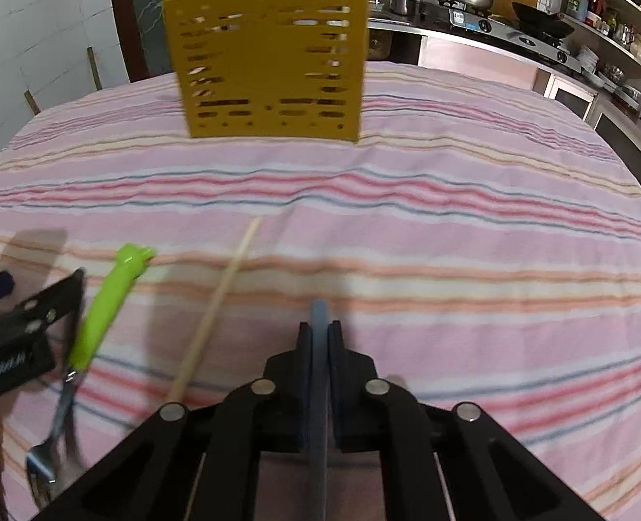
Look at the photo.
Depth reading at the slim grey-blue utensil handle located at (318, 370)?
A. 4 inches
B. 1 inch
C. 2 inches
D. 8 inches
A.
Let me know the depth of the green-handled fork located at (100, 317).
A. 10 inches
B. 5 inches
B.
Checking: how far is the loose chopstick located at (212, 310) from my camera right now?
A. 1 inch
B. 5 inches
C. 3 inches
B.
Give me the range from the camera to the spot at (277, 269).
A. 11 inches
B. 6 inches
B.
Which is further into the scene, the spot at (163, 121) or the table located at (462, 206)?
A. the table located at (462, 206)
B. the spot at (163, 121)
B.
Which one is farther, camera-wise: the spot at (372, 147) or the yellow slotted utensil holder located at (269, 61)?
A. the spot at (372, 147)
B. the yellow slotted utensil holder located at (269, 61)
A.
